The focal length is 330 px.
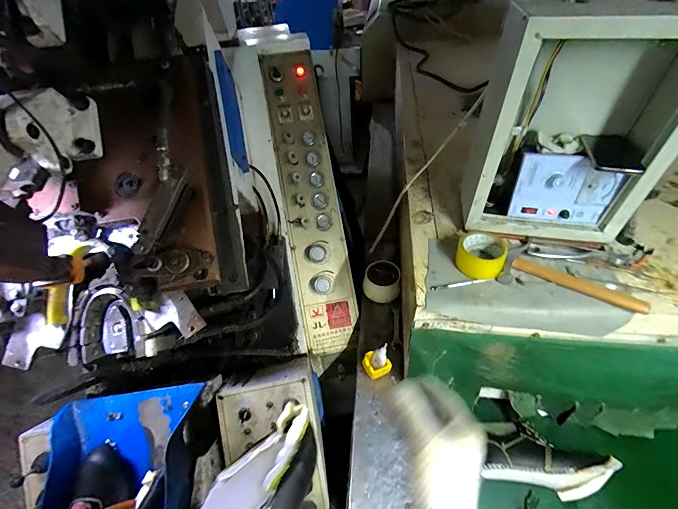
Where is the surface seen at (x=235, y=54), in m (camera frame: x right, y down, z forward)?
(-0.339, -0.657, 1.070)

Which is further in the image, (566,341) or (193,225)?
(566,341)

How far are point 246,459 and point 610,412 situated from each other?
0.836 metres

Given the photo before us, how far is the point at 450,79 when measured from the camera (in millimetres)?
2100

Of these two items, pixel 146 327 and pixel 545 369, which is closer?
pixel 146 327

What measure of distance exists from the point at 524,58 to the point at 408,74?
46.96 inches

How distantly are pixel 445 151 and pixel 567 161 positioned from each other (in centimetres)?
33.2

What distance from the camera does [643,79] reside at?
0.604 meters

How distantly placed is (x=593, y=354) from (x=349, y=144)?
239.3 cm

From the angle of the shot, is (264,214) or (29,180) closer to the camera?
(29,180)

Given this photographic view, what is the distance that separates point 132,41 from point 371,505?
40.01 inches

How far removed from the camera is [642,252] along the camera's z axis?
676mm

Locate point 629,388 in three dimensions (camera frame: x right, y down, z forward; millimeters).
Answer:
(626, 288, 701)

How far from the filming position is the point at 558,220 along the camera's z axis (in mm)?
699

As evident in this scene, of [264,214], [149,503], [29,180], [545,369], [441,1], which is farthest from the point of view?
[441,1]

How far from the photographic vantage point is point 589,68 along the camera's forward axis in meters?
0.591

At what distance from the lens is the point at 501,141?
59.2cm

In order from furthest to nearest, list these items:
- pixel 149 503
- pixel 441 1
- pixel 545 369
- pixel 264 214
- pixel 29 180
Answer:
pixel 441 1 → pixel 264 214 → pixel 545 369 → pixel 149 503 → pixel 29 180

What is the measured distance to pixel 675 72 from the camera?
576mm

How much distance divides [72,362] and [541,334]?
2.958 feet

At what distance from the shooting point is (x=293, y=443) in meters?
0.382

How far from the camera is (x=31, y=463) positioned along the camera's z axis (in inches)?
28.85

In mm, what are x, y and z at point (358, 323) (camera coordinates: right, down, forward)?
(62, 219, 1032)
